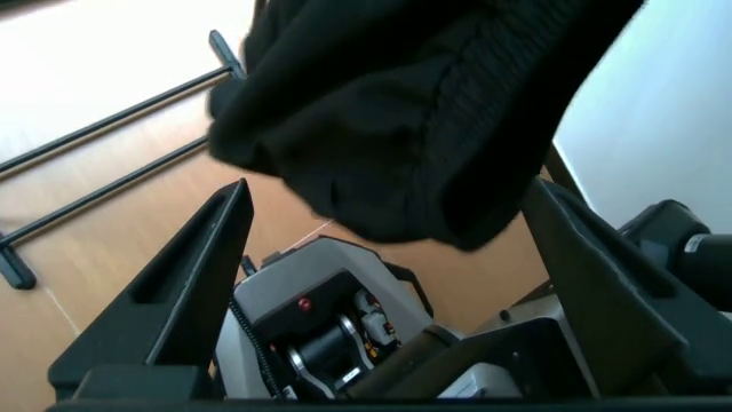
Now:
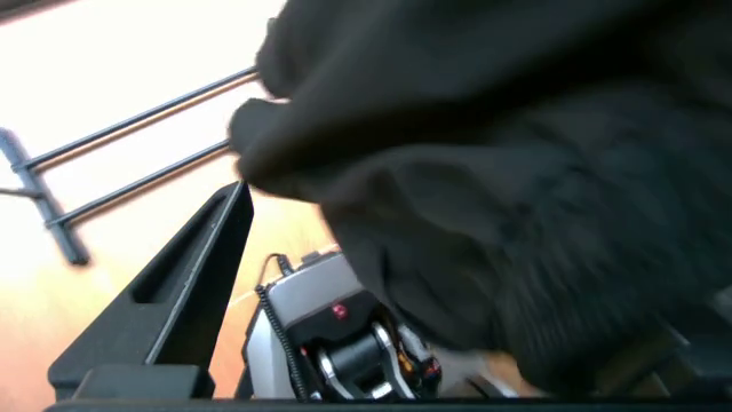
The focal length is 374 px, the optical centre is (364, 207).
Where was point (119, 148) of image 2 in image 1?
[63, 165]
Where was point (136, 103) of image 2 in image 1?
[79, 118]
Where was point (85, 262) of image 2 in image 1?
[30, 286]
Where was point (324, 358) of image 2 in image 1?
[293, 352]
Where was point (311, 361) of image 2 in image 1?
[281, 355]
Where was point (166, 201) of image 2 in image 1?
[118, 216]
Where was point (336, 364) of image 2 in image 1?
[305, 356]
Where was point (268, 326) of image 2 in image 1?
[236, 326]
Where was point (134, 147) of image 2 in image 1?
[80, 163]
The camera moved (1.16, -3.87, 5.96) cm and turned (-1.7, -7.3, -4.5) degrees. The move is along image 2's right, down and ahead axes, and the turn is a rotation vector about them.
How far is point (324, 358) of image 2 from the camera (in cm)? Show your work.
In image 1: (293, 352)
Lens distortion: small
With the camera's turn undone = (293, 352) rotated by (1.7, 7.3, 4.5) degrees = (332, 333)
Disparity in y = 333 - 358 = -25 px
Pixels from centre = 333 - 207 = 126 px
Depth = (focal length * move down - pixels from centre * move ahead) / disparity = (374 * (-3.87) - 126 * 5.96) / (-25) = (-1447.38 - 750.96) / (-25) = -2198.34 / (-25) = 87.9 cm
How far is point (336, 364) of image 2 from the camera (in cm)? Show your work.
In image 1: (305, 356)
Lens distortion: small
With the camera's turn undone = (305, 356) rotated by (1.7, 7.3, 4.5) degrees = (343, 338)
Disparity in y = 338 - 364 = -26 px
Pixels from centre = 338 - 207 = 131 px
Depth = (focal length * move down - pixels from centre * move ahead) / disparity = (374 * (-3.87) - 131 * 5.96) / (-26) = (-1447.38 - 780.76) / (-26) = -2228.14 / (-26) = 85.7 cm
